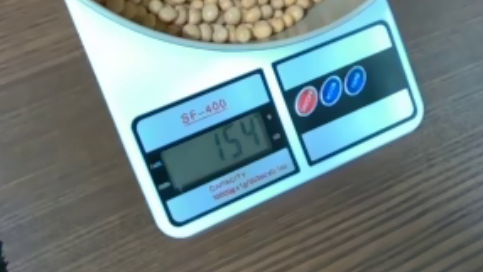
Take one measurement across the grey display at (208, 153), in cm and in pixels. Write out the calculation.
Actual size ≈ 5.1 cm
Endpoints: (168, 171), (266, 129)
Size in the image = √((266 - 168)² + (171 - 129)²) = 107 px
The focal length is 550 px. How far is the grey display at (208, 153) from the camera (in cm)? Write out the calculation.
Distance from the camera = focal length × actual size / size in the image = 550 × 5.1 / 107 = 26.2 cm
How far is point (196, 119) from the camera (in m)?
0.260
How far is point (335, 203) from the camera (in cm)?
29.3
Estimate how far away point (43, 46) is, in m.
0.264
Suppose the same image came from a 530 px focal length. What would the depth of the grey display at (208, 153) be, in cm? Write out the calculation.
Distance from the camera = focal length × actual size / size in the image = 530 × 5.1 / 107 = 25.3 cm
